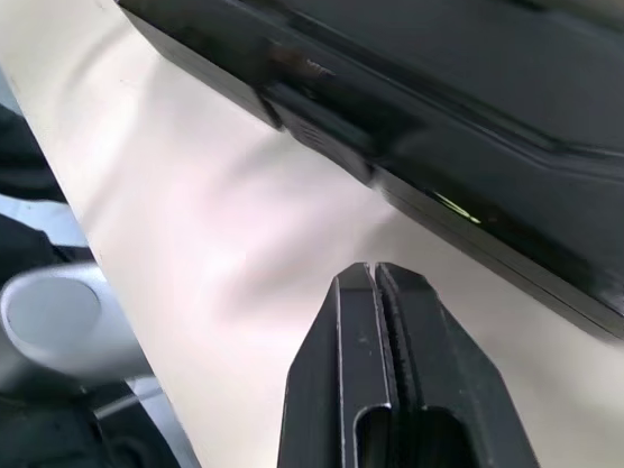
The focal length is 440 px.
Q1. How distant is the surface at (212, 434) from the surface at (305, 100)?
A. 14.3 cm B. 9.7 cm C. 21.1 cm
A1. B

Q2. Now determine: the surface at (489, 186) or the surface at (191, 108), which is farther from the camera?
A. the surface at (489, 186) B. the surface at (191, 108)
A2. B

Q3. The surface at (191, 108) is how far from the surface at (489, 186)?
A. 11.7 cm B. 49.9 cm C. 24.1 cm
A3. A

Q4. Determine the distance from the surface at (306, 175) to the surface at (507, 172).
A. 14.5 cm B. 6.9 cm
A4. B

